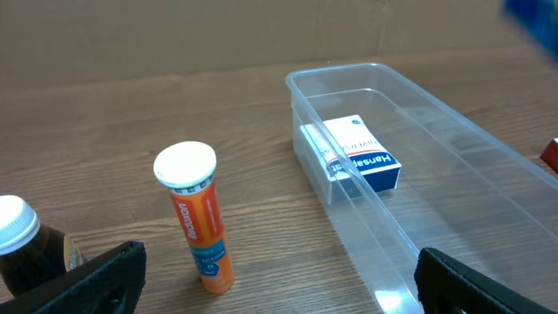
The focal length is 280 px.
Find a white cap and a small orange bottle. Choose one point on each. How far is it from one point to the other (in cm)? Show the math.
White cap: at (20, 223), depth ≈ 16.0 cm
Small orange bottle: at (185, 164), depth ≈ 15.4 cm
Gap in the image plane ≈ 10.3 cm
Depth gap = 16.0 - 15.4 = 0.6 cm
Total distance = √(gap in the image plane² + depth gap²) = √(10.3² + 0.6²) = 10.3 cm
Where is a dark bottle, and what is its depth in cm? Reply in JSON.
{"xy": [41, 254], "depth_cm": 17.0}
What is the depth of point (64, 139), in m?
0.399
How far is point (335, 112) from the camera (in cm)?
37.4
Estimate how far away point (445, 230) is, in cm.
28.1
